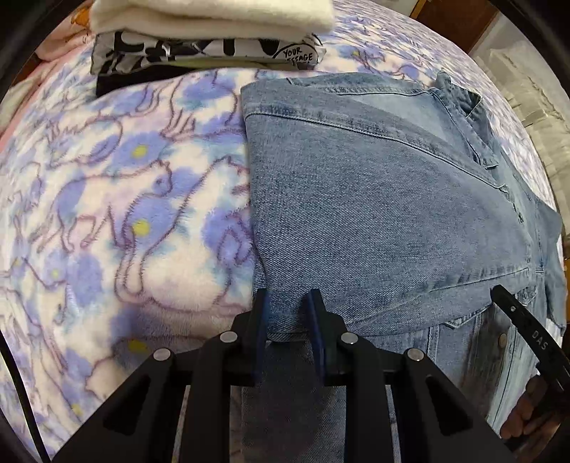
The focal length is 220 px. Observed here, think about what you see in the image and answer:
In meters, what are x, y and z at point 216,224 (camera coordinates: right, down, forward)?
(-0.045, -0.011, 0.142)

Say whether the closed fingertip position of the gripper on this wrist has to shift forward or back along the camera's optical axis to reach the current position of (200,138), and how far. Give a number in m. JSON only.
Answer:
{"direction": "forward", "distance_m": 0.028}

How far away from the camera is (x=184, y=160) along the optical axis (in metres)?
0.152

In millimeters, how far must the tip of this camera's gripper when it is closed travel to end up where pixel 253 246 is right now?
38

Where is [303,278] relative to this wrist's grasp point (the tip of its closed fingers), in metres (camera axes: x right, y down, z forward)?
(0.011, -0.014, -0.008)

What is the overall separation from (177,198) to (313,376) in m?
0.150

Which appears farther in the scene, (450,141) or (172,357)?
(450,141)

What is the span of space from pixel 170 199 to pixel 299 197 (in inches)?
3.63

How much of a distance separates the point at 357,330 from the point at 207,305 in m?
0.093

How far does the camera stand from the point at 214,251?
0.137 metres

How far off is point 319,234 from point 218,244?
0.065m

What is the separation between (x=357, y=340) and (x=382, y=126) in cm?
17.7

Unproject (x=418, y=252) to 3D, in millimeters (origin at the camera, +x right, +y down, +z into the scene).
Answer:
(100, 9, 141)

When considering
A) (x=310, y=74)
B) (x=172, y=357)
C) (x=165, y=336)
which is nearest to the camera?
(x=172, y=357)

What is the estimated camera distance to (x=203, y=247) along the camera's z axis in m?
0.137

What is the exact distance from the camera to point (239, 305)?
5.09 inches

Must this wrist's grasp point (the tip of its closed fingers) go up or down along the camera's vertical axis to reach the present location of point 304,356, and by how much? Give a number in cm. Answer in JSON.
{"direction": "down", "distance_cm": 3.5}

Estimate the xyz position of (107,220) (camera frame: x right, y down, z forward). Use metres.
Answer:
(-0.136, -0.016, 0.128)

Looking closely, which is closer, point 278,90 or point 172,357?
point 172,357

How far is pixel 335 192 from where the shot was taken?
139mm

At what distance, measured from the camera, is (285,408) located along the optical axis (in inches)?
4.14

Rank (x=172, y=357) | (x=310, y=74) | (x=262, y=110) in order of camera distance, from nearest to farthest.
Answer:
1. (x=172, y=357)
2. (x=262, y=110)
3. (x=310, y=74)

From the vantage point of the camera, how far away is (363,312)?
0.123 metres

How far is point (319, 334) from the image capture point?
3.21 inches

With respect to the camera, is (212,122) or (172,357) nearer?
(172,357)

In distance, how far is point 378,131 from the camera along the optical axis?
0.163m
